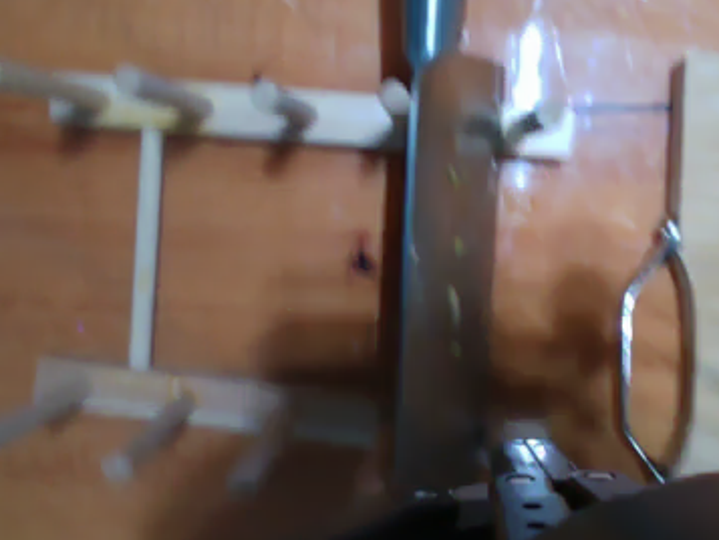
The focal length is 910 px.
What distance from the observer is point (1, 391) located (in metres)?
0.402

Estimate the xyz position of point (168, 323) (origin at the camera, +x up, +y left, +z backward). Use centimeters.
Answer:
(-2.3, 8.2, -39.3)

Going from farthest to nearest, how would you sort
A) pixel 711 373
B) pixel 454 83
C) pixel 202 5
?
pixel 202 5
pixel 711 373
pixel 454 83

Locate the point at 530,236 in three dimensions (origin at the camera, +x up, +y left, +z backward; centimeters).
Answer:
(1.4, -7.1, -37.7)

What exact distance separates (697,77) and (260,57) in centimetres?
17.6

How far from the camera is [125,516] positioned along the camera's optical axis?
0.401 m

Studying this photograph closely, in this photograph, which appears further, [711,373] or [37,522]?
[37,522]

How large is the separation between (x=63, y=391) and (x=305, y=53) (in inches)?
6.61

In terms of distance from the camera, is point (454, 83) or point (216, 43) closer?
point (454, 83)

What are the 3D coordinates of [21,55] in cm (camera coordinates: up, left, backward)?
(9.2, 14.4, -39.1)

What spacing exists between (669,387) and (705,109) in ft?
0.371

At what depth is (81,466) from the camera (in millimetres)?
401

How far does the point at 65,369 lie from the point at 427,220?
0.599ft

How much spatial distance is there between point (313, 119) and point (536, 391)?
0.146 metres

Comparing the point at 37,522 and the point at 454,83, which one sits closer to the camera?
the point at 454,83

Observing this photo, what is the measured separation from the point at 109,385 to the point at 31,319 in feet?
0.159

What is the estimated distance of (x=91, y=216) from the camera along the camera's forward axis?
1.290 feet

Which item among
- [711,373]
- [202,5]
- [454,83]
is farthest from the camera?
[202,5]

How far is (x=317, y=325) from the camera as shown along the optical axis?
0.388 metres

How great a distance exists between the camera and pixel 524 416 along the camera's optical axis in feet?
1.252

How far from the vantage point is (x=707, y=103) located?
0.351m

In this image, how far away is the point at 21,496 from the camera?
405 mm

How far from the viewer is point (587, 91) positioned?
37.2 cm
